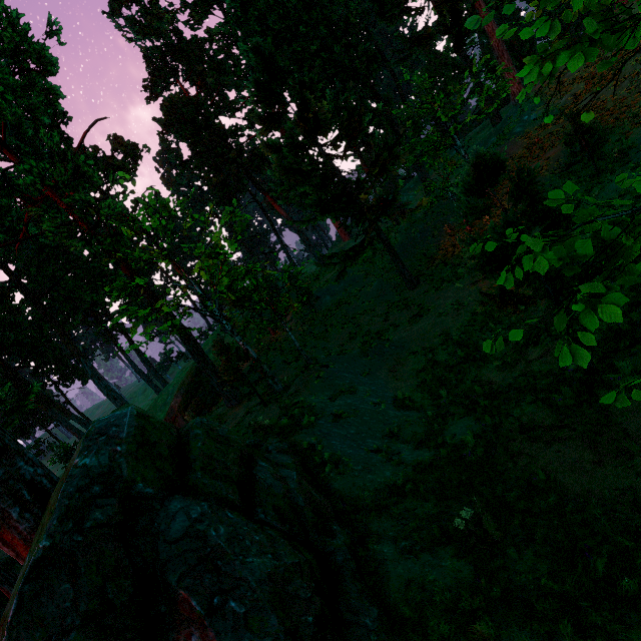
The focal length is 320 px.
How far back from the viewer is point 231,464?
6199mm

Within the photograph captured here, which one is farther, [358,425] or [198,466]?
[358,425]

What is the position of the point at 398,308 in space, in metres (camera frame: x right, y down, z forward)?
(5.19, -0.77, 21.42)

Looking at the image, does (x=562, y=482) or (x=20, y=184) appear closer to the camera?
(x=562, y=482)

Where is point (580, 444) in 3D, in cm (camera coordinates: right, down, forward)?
(517, 246, 638)

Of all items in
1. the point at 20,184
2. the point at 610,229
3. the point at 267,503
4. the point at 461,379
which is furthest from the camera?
the point at 20,184

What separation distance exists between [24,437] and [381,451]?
73854mm

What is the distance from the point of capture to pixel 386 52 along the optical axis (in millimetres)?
70812

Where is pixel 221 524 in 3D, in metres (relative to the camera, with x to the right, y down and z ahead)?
(-1.45, 2.99, 4.71)

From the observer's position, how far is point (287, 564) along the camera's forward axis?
4.33 meters

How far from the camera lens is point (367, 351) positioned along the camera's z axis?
17.1 meters

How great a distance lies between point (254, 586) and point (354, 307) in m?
23.1

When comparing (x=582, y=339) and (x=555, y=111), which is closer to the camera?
(x=582, y=339)

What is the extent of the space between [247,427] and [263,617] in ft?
33.2

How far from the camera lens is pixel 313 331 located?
26.3m

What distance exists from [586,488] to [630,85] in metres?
25.5

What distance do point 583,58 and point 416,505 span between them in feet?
24.1

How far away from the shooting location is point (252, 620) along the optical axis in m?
3.62

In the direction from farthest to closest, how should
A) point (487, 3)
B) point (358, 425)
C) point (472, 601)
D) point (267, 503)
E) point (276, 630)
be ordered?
point (487, 3) > point (358, 425) > point (267, 503) > point (472, 601) > point (276, 630)

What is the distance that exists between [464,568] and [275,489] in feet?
11.0

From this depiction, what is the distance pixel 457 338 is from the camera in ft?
47.0

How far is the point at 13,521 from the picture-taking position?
678cm

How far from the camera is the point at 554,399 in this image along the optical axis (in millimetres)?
7605
